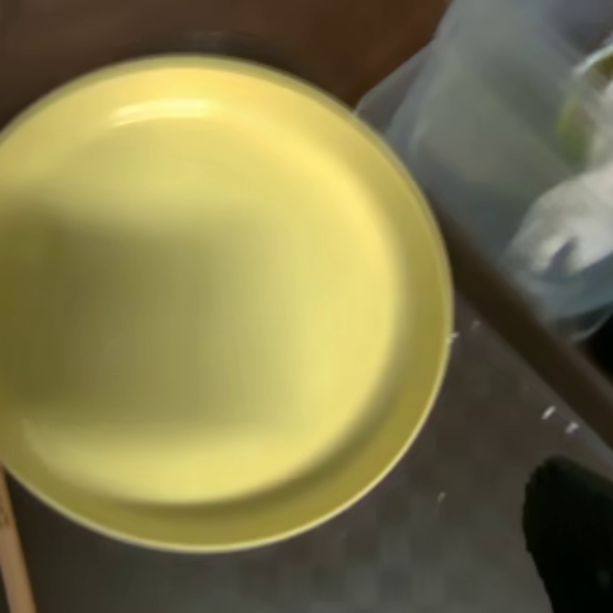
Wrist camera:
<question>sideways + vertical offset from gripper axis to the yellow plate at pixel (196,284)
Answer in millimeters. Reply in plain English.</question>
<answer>The alignment correction needed for the yellow plate at pixel (196,284) in gripper coordinates is 13 mm left and 32 mm down.</answer>
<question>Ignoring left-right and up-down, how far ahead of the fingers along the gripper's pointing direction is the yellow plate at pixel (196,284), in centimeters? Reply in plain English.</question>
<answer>Along where the gripper points, the separation between its tips and the yellow plate at pixel (196,284) is 13.8 cm.</answer>
